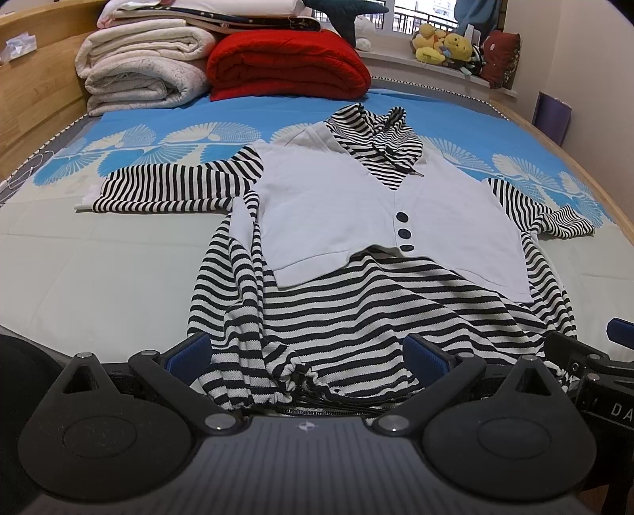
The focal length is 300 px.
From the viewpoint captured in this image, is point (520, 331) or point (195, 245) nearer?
point (520, 331)

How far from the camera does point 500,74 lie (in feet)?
3.664

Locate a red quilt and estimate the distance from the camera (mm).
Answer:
[284,63], 816 mm

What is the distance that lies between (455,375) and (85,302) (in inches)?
16.35

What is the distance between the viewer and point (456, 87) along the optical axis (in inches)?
49.42

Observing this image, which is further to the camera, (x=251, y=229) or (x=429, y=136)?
(x=429, y=136)

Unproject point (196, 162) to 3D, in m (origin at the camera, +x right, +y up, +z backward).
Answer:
(-0.242, 0.220, -0.569)

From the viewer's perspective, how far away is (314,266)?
0.360 meters

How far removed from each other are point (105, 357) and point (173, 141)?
59.2cm

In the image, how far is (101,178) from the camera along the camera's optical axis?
0.531 metres

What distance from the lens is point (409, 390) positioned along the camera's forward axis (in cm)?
24.8

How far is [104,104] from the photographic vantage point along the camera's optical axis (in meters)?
0.856

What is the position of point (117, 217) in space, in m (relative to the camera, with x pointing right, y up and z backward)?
(-0.338, 0.085, -0.434)

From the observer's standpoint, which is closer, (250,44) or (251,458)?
(251,458)

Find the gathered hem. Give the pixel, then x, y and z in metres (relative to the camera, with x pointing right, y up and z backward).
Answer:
(301, 376), at (-0.007, -0.095, -0.241)

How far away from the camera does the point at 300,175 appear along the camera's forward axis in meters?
0.512

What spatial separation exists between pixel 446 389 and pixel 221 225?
1.248ft

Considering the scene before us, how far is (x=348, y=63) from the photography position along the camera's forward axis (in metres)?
0.831

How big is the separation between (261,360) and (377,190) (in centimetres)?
36.6
